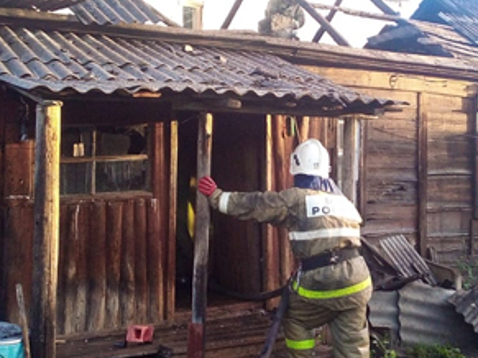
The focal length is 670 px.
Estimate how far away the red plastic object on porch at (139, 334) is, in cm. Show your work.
Edge pixels: (125, 334), (154, 334)
Real size ≈ 25.3 cm
Apparent size = 154 - 125 = 29 px
Depth = focal length * real size / apparent size = 670 * 25.3 / 29 = 584.5 cm
